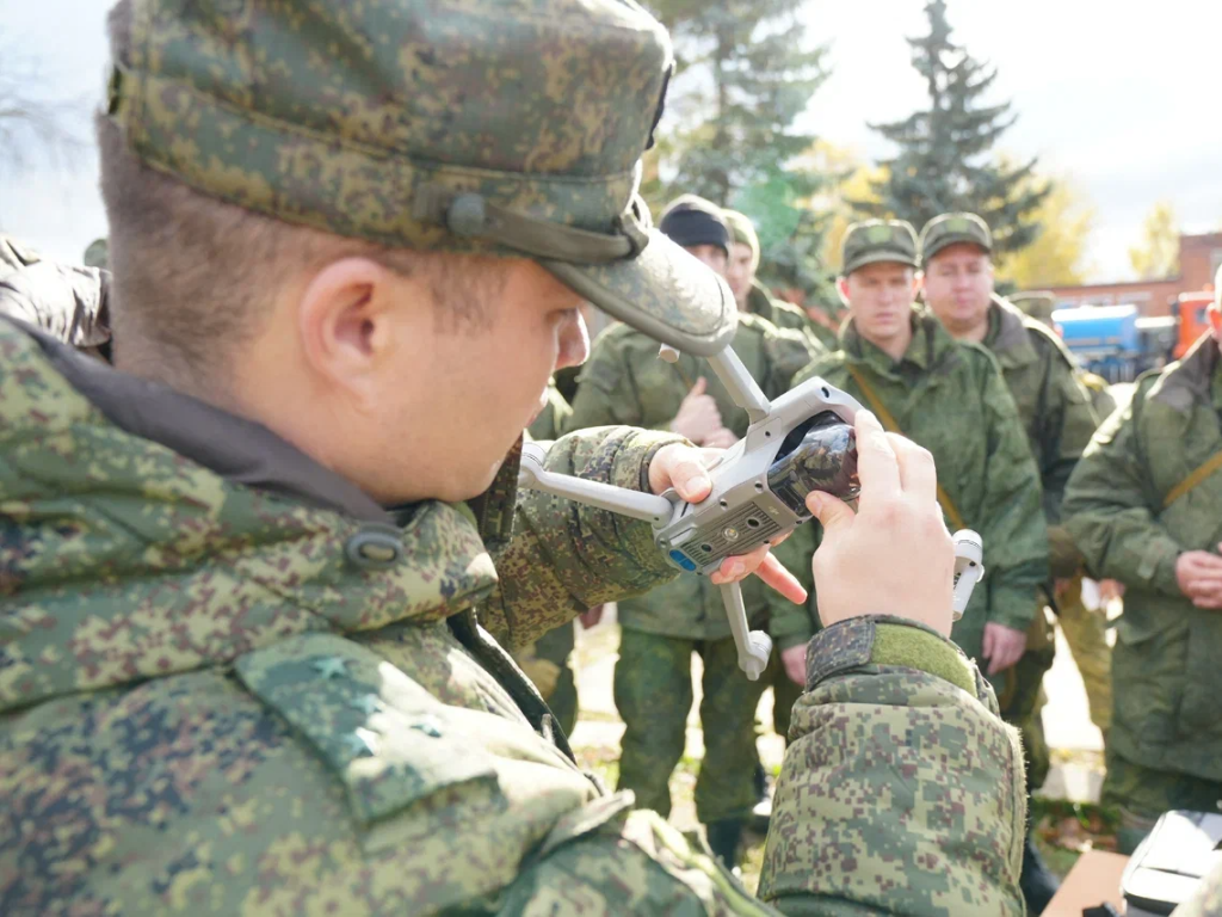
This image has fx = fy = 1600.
**Question:** Longest visible extent of the soldier at (687,597)?
(A) 0.84 m
(B) 1.68 m
**Answer:** (B) 1.68 m

**Question:** Say the depth of the soldier at (687,597).
(A) 0.76 m
(B) 1.32 m
(C) 3.97 m
(D) 2.29 m
**Answer:** (C) 3.97 m

**Question:** Between the soldier at (687,597) and the camouflage field cap at (877,245), what's the distance?
(A) 1.04 m
(B) 1.68 m
**Answer:** (A) 1.04 m

